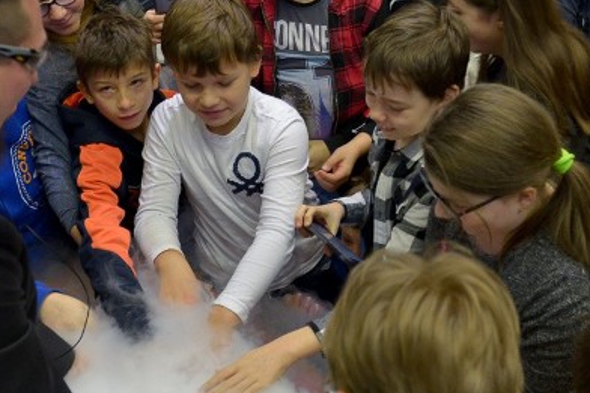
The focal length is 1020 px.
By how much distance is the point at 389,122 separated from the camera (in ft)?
7.59

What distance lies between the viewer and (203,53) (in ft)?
7.53

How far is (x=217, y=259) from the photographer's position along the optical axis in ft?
8.28

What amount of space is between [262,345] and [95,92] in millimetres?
868

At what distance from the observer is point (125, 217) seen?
2.61 metres

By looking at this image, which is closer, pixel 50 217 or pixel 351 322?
pixel 351 322

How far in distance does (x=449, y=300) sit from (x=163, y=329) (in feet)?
3.15

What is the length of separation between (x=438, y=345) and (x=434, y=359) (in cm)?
2

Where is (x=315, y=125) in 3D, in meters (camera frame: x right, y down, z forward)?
(0.06, -0.21, 2.99)

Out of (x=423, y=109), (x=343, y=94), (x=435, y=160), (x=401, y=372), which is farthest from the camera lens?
(x=343, y=94)

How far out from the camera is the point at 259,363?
1846 mm

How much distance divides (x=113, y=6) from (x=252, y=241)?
0.87 meters

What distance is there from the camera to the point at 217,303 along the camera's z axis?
2179 mm

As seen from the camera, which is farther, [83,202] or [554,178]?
[83,202]

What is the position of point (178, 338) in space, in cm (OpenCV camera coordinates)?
(-22, 27, 202)

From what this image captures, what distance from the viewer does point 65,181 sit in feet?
8.37

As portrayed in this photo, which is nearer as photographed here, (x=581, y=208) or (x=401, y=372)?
(x=401, y=372)

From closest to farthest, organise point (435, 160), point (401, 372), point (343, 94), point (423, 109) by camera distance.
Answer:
point (401, 372) → point (435, 160) → point (423, 109) → point (343, 94)

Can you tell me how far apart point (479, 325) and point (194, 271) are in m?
1.36

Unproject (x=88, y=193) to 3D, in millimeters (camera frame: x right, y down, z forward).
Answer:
(-496, -9, 2525)

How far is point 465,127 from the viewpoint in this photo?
1.80 m

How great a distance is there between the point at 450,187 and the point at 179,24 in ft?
2.75

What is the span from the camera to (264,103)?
247 cm
